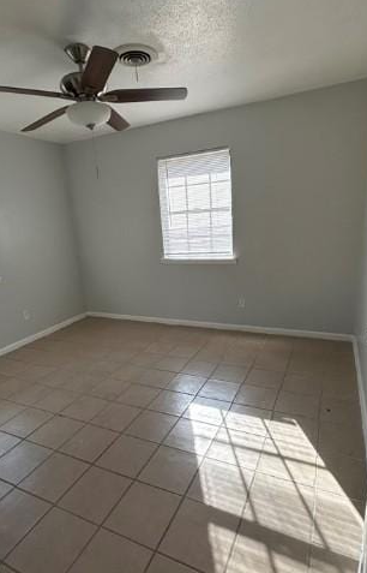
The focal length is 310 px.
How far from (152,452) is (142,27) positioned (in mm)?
2505

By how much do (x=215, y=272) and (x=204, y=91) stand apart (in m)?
1.78

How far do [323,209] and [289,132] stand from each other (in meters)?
0.81

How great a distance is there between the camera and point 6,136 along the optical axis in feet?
11.9

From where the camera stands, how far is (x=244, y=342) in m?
3.49

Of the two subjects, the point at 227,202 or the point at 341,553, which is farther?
the point at 227,202

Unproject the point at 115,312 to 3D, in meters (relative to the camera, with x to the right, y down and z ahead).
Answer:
(-1.01, 0.42, 4.58)

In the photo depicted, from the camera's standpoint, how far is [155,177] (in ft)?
12.7

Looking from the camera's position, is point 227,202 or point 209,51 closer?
point 209,51

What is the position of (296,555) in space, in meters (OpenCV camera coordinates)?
(0.48, 1.15, 1.26)

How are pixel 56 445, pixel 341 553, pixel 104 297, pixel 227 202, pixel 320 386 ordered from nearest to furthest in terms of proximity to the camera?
pixel 341 553
pixel 56 445
pixel 320 386
pixel 227 202
pixel 104 297

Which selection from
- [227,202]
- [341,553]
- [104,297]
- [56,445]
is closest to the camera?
[341,553]

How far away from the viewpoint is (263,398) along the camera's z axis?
8.00 feet

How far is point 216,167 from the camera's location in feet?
11.8

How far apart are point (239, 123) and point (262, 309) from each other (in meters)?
1.98

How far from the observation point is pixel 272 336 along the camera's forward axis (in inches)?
142

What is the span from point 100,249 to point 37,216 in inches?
34.3

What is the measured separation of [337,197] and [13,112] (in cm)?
318

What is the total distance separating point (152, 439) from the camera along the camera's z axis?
2.02 meters

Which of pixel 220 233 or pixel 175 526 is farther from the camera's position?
pixel 220 233

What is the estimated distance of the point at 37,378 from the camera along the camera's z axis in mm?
2945

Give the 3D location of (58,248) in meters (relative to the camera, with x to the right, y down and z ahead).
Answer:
(-1.72, -0.49, 4.31)

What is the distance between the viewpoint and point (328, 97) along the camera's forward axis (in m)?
3.05
